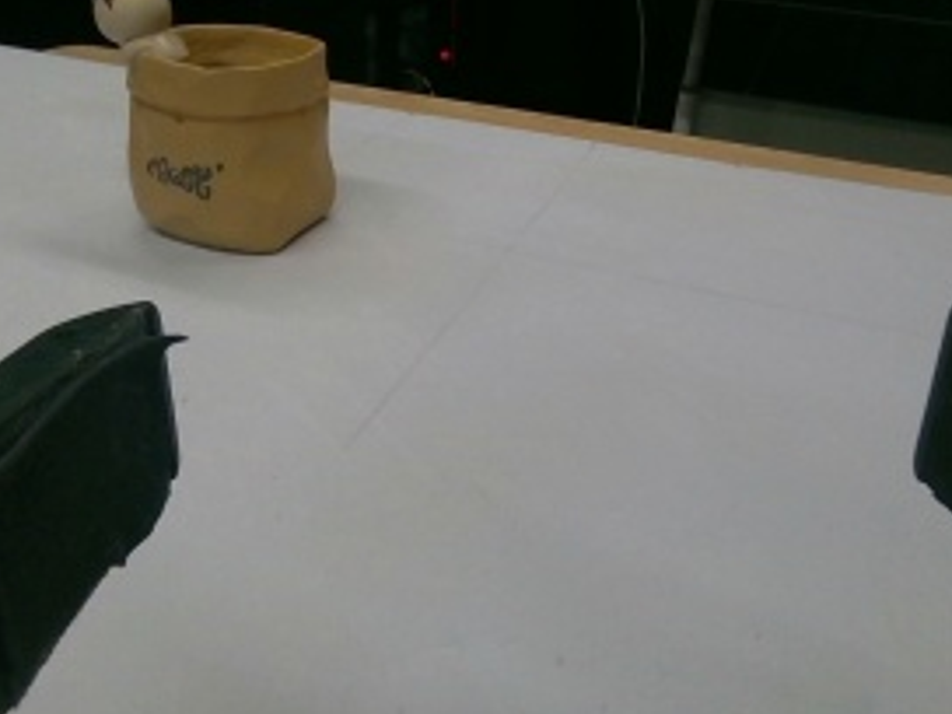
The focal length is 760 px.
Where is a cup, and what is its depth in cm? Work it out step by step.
Pixel: (232, 141)
Edges: (131, 120), (326, 106)
Size in pixels = sqrt((326 - 131)^2 + (120 - 106)^2) = 196 px
True size ≈ 7.6 cm
Distance from the camera = focal length * true size / size in pixels = 760 * 7.6 / 196 = 29.5 cm
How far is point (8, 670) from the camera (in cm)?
6.1
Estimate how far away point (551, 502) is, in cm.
20.3
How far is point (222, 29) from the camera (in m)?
0.33
